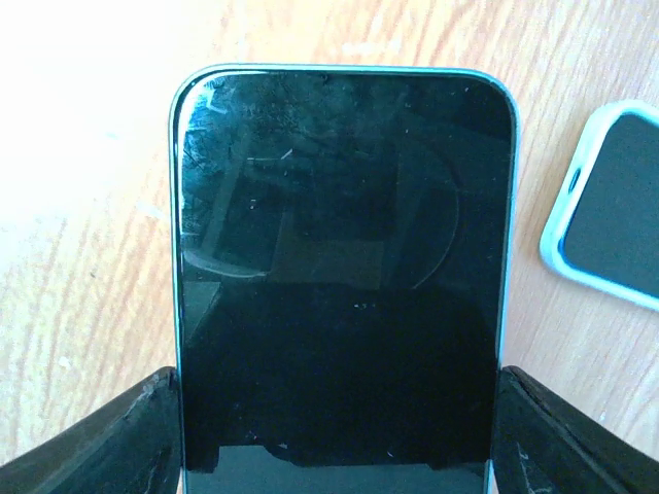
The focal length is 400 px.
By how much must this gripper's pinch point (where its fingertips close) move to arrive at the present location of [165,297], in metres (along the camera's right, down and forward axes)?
(-0.063, -0.013, 0.055)

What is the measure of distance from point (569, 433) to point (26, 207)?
6.46 inches

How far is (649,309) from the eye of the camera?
201 mm

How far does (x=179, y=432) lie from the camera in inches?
3.53

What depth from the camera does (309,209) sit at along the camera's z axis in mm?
81

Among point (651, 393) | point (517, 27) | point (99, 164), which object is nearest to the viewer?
point (99, 164)

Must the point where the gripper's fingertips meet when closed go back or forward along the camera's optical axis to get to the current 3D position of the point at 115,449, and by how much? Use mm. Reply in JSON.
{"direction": "back", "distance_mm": 29}

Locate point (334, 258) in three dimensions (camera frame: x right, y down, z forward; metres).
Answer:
(0.001, 0.003, 0.082)

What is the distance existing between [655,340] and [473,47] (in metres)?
0.176

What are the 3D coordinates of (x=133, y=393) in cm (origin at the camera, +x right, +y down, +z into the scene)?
(-3.7, 2.8, 7.7)

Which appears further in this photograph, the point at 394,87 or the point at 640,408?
the point at 640,408

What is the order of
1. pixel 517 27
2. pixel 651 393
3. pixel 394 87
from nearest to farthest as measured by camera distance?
pixel 394 87
pixel 517 27
pixel 651 393

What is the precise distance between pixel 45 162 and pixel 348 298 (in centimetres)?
11.8

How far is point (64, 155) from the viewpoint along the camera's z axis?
0.135 meters

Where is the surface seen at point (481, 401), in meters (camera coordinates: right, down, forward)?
(0.033, 0.035, 0.088)

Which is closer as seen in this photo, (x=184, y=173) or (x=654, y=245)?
(x=184, y=173)

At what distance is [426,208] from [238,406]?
57 millimetres

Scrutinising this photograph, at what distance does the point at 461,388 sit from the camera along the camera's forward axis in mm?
87

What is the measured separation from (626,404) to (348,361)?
0.207m

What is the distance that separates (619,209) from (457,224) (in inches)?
5.22

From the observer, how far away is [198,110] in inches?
3.11

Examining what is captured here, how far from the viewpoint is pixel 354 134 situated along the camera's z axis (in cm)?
7.9

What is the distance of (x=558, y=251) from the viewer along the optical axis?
168mm

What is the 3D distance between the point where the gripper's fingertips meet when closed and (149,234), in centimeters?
9.0

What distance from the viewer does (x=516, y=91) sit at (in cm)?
16.4

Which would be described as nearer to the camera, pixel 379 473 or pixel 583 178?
pixel 379 473

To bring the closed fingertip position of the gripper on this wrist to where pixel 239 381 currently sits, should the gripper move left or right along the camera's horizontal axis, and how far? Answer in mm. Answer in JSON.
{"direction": "left", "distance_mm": 20}
